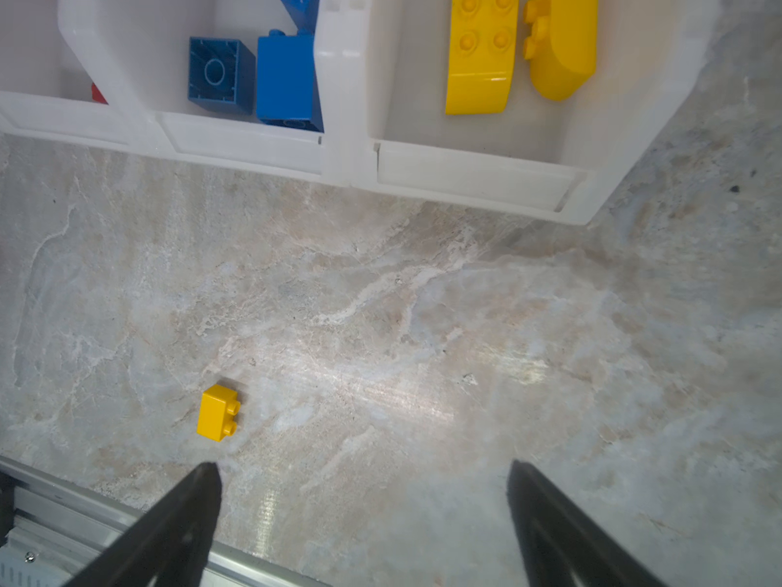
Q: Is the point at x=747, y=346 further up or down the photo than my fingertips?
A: up
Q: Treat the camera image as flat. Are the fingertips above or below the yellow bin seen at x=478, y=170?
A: below
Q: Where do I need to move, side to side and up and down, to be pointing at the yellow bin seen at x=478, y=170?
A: 0.054 m right / 0.067 m up
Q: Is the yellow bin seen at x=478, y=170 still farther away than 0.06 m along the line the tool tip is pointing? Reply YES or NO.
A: YES
